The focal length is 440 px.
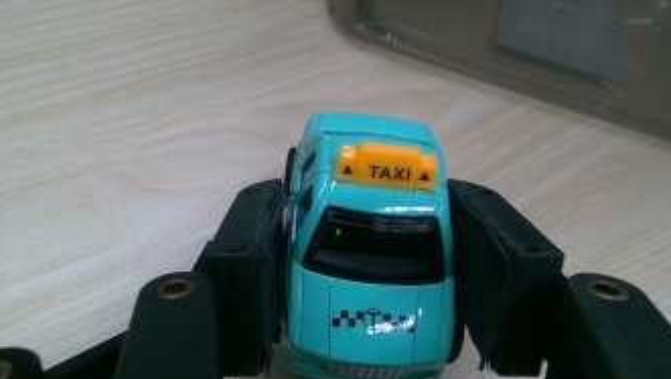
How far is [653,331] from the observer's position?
0.062 m

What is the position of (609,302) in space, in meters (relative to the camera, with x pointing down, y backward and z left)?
(0.017, -0.068, -0.042)

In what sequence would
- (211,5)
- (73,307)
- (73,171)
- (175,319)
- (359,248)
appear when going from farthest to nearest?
(211,5)
(73,171)
(73,307)
(359,248)
(175,319)

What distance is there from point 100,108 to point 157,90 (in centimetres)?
2.0

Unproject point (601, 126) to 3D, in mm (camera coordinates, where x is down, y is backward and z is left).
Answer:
(-25, -176, -105)

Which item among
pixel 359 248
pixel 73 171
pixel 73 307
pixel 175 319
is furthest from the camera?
pixel 73 171

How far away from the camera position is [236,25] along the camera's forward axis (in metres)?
0.178

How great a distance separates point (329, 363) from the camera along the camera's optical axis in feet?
0.278

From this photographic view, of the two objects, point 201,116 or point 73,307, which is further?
point 201,116

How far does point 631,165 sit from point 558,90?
40 millimetres

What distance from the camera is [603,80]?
0.184 m

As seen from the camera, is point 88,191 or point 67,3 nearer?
point 88,191

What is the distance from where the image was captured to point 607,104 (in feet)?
0.584

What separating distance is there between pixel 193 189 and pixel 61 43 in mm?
83

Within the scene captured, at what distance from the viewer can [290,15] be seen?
18.6cm

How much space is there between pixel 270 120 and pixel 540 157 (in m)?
0.100

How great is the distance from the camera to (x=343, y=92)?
166 mm

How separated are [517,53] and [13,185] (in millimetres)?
192

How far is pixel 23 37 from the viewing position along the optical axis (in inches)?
6.29

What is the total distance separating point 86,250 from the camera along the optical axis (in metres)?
0.122

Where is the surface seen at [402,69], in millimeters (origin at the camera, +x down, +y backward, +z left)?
(-48, -177, -27)

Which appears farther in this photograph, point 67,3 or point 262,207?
point 67,3

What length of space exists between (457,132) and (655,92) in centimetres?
9.2
